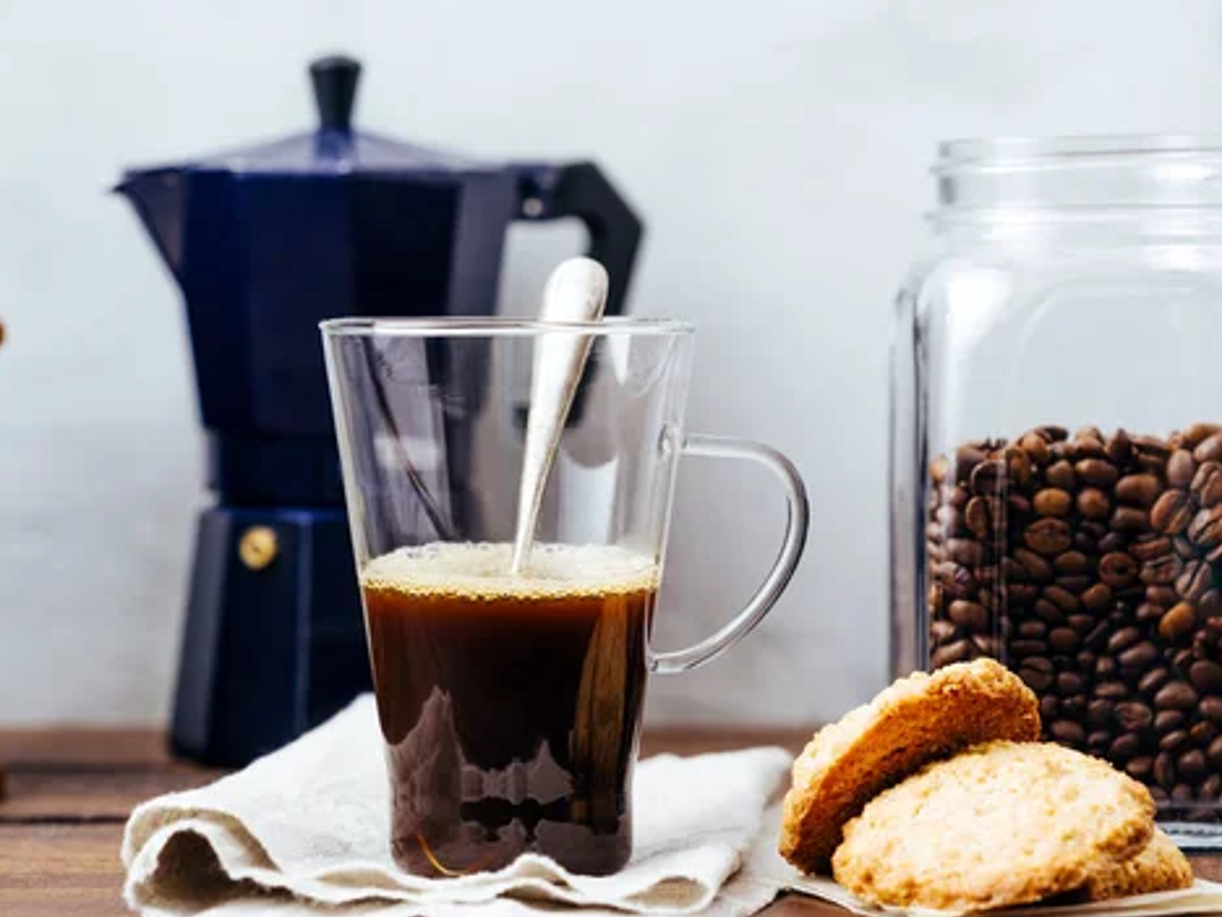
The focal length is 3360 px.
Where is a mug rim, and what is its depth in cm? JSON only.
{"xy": [497, 327], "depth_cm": 70.6}
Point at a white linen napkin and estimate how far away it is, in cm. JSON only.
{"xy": [353, 876], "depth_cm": 71.7}
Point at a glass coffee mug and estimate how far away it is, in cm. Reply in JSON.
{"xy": [541, 633], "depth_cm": 70.9}
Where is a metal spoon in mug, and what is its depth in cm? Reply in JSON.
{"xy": [554, 385], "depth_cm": 70.8}
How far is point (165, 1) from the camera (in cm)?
99.9
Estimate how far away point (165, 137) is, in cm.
100.3
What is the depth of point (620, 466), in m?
0.720
